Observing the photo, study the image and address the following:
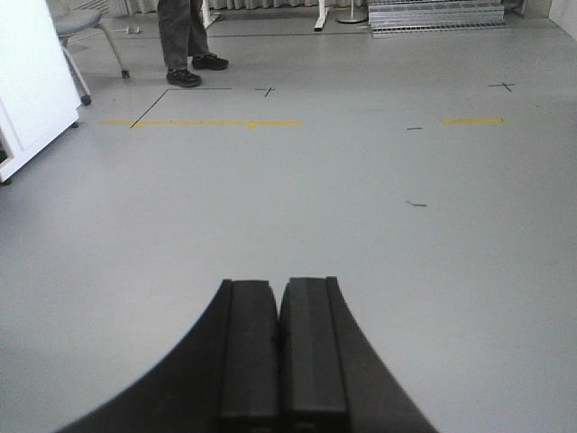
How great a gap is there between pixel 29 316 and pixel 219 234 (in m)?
0.619

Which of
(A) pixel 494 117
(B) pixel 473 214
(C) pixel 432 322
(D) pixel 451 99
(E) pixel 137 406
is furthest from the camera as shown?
(D) pixel 451 99

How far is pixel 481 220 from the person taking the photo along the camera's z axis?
4.967 ft

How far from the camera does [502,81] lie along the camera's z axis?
2.456 meters

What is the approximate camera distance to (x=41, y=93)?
7.036ft

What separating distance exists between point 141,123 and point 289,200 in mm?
1133

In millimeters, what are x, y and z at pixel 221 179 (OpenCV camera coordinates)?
(-238, -73, 1869)

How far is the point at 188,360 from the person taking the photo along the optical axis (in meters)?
0.103

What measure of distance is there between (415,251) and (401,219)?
16.2cm

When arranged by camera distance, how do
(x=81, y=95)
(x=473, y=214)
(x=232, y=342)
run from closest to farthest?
(x=232, y=342)
(x=473, y=214)
(x=81, y=95)

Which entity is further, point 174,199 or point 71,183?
point 71,183

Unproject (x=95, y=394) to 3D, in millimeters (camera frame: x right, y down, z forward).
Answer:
(-445, 483, 1092)

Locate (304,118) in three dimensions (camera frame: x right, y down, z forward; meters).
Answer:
(0.135, -0.400, 2.286)

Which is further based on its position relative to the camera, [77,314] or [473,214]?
[473,214]

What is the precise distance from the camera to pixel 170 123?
237.8cm

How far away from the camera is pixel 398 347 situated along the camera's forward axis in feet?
3.719

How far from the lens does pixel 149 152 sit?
211.9cm

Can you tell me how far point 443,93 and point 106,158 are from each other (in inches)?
69.02

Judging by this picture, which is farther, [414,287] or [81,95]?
[81,95]

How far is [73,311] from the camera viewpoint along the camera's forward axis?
1322 millimetres

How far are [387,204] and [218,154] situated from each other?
0.821 m

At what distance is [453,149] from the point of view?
1914 mm

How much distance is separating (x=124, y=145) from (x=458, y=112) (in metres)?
1.648
